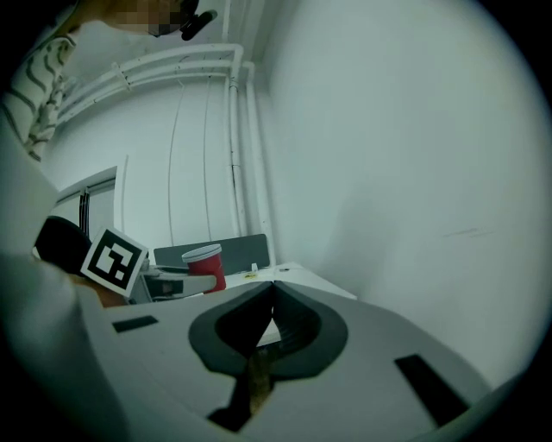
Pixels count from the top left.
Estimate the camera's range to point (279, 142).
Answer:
about 43 in
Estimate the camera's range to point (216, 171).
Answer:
about 38 in
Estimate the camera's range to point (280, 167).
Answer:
about 44 in
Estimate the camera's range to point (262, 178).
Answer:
about 39 in
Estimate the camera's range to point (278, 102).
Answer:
about 39 in
